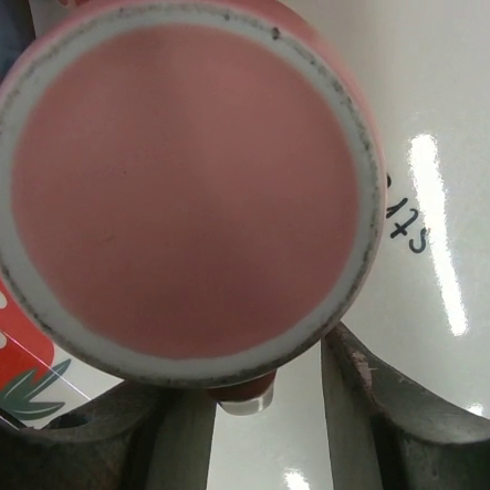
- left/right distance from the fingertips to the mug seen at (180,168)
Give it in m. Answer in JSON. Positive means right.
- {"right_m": -0.01}
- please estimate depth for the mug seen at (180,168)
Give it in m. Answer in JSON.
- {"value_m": 0.07}
